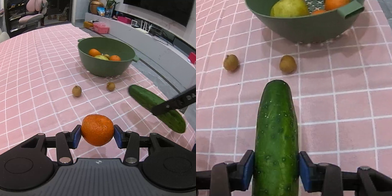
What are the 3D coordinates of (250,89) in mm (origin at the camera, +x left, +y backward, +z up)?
(67, -290, 13)

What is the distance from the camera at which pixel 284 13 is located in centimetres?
26.4

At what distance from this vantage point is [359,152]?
21.4 cm

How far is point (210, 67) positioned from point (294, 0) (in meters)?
0.198

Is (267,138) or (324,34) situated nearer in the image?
(267,138)

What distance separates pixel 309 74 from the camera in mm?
275

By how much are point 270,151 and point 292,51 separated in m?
0.209

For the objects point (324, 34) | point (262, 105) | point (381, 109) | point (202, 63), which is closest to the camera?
point (262, 105)

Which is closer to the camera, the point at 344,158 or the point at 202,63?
the point at 344,158

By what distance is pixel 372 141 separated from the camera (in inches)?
8.45

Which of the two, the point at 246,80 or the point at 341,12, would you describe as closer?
the point at 341,12

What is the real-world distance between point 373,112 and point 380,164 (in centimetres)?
6.7

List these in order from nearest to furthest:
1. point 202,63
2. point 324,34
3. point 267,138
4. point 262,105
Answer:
point 267,138 < point 262,105 < point 324,34 < point 202,63

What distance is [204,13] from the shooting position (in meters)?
0.443

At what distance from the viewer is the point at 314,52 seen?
0.290 m

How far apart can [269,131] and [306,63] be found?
0.568 ft

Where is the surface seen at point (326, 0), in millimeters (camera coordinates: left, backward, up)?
(-58, -290, 166)

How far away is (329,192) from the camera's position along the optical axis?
6.7 cm

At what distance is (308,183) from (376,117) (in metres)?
0.166

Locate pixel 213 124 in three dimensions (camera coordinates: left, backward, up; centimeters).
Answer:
(12.8, -28.1, -4.2)

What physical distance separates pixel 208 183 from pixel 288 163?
0.056m

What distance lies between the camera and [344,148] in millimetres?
220

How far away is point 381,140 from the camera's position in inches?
8.36
